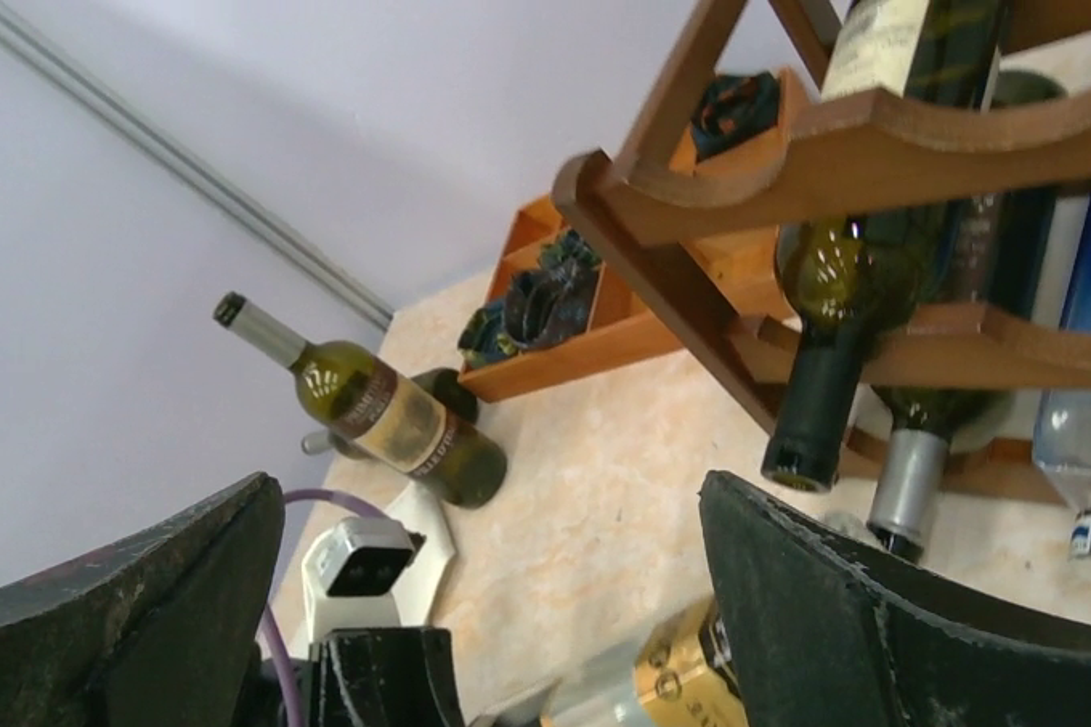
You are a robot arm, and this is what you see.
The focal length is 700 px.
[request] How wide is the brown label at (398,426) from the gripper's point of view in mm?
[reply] 91 millimeters
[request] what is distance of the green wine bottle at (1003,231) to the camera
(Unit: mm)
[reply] 344 millimeters
